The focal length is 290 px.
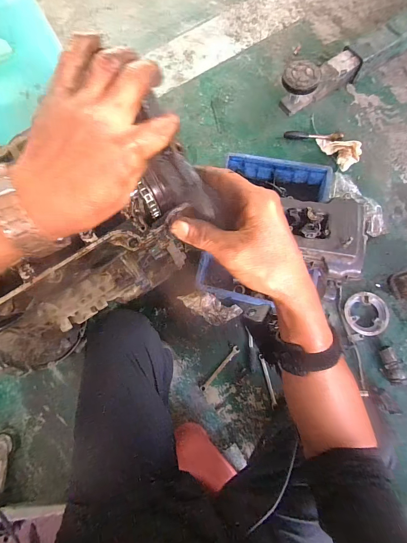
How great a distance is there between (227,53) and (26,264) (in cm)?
117.8

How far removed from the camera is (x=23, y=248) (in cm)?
20.0

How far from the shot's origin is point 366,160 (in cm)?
96.8

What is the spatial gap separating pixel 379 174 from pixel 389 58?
1.366 ft

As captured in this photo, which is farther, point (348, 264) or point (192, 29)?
point (192, 29)

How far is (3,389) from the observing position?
817 mm

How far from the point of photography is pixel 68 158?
18.9 centimetres

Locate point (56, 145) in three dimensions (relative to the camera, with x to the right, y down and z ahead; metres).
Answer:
(-0.097, -0.083, 0.190)

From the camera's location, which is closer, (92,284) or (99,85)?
(99,85)

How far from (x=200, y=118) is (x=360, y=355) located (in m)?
0.944

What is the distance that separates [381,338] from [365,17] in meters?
1.162

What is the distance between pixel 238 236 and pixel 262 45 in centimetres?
123.5

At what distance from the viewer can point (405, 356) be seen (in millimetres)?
794

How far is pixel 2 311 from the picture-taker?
0.359 m

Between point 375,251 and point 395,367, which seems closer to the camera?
point 395,367

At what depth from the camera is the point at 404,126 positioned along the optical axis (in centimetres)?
98.0

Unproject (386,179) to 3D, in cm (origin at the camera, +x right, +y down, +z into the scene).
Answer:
(60.1, -30.2, 93.9)

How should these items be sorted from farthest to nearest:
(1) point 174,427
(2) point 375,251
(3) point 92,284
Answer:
(2) point 375,251 > (1) point 174,427 > (3) point 92,284

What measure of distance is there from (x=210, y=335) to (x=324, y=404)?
0.538m

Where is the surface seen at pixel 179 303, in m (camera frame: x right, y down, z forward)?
(-0.071, 0.094, 0.838)

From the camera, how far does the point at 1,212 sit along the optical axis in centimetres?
18.6

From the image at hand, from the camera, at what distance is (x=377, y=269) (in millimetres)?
913

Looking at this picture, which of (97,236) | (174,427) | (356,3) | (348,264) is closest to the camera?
(97,236)
